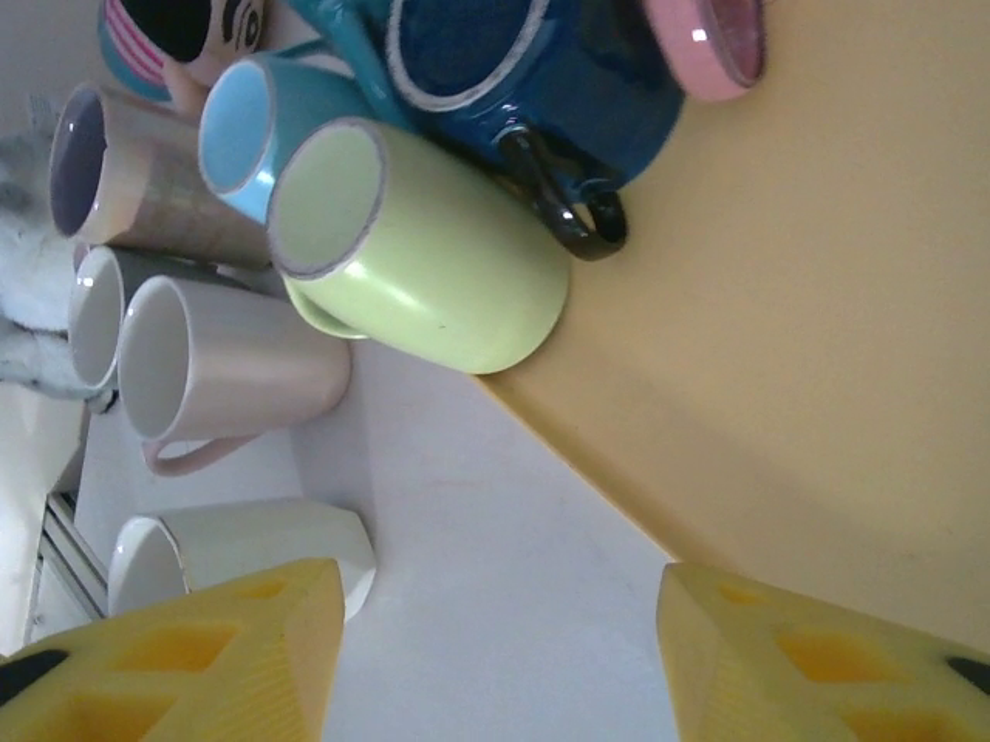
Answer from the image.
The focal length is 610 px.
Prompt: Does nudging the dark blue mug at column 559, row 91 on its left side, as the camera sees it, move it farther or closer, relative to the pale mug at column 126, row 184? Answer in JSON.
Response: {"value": "farther"}

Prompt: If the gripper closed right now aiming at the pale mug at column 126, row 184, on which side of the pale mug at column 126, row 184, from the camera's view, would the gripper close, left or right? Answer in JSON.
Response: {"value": "right"}

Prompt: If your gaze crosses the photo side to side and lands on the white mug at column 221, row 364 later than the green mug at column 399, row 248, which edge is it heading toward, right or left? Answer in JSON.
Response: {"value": "left"}

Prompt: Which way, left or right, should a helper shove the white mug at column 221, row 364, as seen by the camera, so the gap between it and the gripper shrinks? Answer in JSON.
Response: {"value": "right"}

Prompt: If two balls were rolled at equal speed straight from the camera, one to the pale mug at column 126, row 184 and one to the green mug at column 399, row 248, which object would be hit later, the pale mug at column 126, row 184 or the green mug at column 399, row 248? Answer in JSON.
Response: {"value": "the pale mug"}

